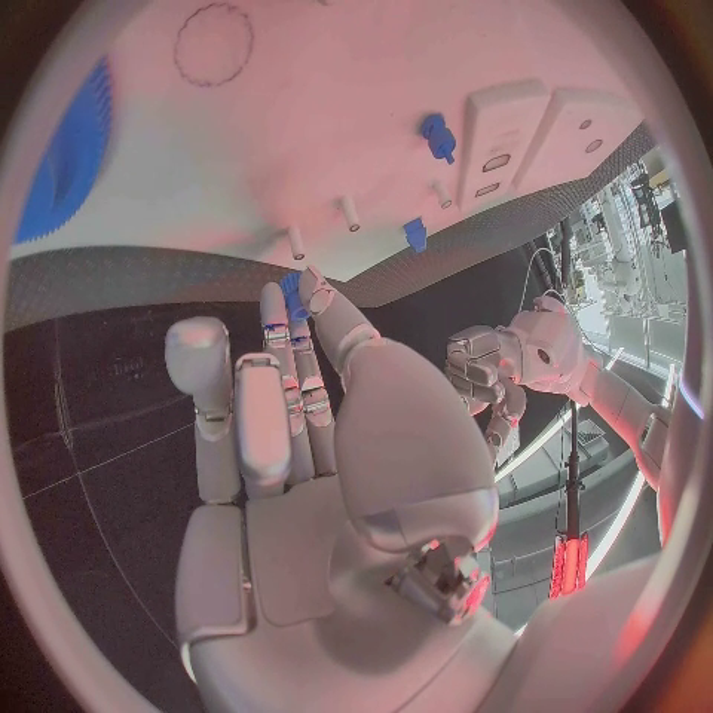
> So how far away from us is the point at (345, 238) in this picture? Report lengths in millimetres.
171 millimetres
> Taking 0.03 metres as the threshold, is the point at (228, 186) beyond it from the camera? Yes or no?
Yes
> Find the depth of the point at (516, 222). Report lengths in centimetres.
24.7 centimetres
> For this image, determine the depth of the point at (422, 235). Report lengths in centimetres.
17.7 centimetres
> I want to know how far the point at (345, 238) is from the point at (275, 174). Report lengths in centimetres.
9.7 centimetres
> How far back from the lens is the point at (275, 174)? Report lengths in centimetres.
8.0 centimetres
